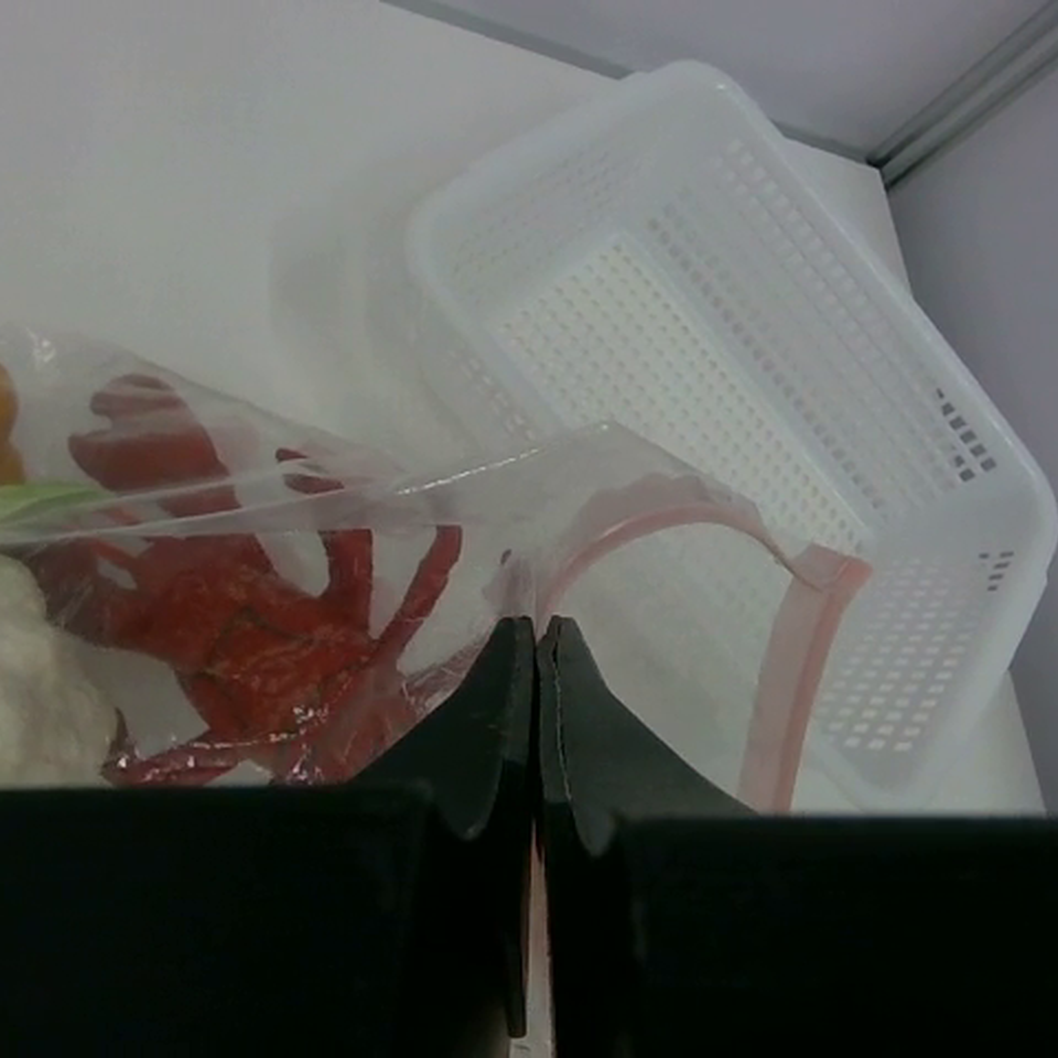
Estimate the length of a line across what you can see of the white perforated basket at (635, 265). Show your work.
Real span ~ 34.8 cm
Edge pixels: (510, 144), (978, 716)
Span in the image = sqrt((978 - 510)**2 + (716 - 144)**2) = 739 px
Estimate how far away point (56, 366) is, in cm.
37.0
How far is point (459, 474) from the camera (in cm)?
42.9
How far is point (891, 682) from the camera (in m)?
0.45
